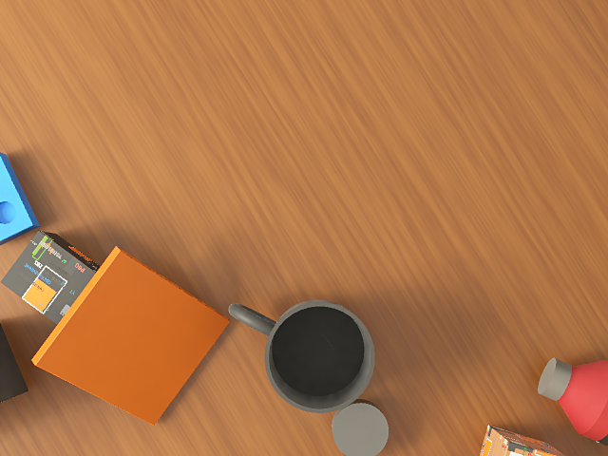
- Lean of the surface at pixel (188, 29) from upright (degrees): 90
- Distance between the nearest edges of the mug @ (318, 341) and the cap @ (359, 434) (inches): 0.3
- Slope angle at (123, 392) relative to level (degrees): 38
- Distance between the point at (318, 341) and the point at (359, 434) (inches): 3.1
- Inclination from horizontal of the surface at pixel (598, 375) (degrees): 51
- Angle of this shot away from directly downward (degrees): 3
